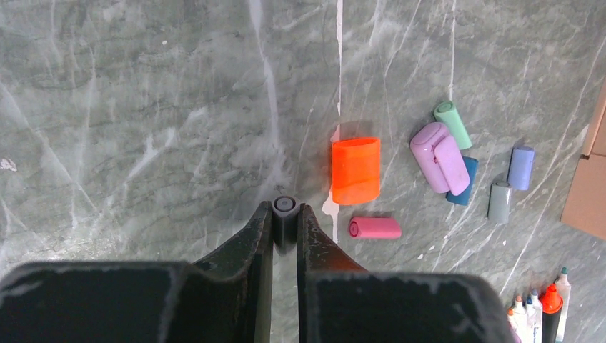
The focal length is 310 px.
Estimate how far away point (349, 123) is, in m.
0.158
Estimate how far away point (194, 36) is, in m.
0.118
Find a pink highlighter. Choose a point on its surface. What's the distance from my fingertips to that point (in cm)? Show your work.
Where the fingertips would meet: at (289, 209), depth ≈ 14.9 cm
Pink highlighter: at (434, 146), depth ≈ 16.7 cm
Forward = object depth - fingertip depth = 16.7 - 14.9 = 1.8 cm
Right of the fingertips ≈ 7.8 cm
Down from the fingertips ≈ -3.2 cm
Total distance = sqrt(forward^2 + right^2 + down^2) = sqrt(1.8^2 + 7.8^2 + (-3.2)^2) = 8.6 cm
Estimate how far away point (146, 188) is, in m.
0.129
